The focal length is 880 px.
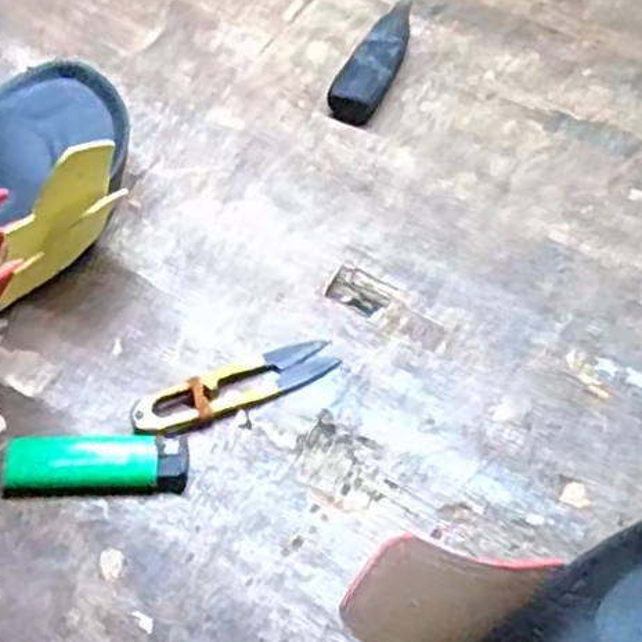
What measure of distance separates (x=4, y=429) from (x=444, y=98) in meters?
0.321

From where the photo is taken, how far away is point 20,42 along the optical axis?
55.3cm

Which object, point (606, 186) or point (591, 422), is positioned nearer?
point (591, 422)

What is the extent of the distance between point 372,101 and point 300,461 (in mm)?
230

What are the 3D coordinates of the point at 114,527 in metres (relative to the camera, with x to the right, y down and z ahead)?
(-0.090, 0.090, 0.382)

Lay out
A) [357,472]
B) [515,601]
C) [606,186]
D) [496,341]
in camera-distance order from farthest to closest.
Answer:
[606,186] > [496,341] > [357,472] > [515,601]

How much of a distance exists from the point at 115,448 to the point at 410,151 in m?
0.247

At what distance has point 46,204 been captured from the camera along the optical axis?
400mm

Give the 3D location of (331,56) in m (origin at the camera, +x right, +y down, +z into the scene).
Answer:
(0.007, -0.168, 0.559)

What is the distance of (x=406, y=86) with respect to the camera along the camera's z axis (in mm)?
548

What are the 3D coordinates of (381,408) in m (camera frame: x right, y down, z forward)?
(0.029, 0.042, 0.421)

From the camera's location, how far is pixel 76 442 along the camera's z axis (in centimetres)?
39.3

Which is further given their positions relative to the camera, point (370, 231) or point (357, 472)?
point (370, 231)

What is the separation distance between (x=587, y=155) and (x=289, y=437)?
255mm

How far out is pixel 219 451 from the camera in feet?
1.328

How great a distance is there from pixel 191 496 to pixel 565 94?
339mm

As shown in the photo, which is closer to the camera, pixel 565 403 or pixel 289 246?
pixel 565 403

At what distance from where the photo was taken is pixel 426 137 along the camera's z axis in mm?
524

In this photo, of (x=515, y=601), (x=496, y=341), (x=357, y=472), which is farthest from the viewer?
(x=496, y=341)

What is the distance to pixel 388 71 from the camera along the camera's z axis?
0.529m

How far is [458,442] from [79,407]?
7.07 inches

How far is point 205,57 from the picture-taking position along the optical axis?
21.88 inches

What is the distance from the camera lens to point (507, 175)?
51.0cm
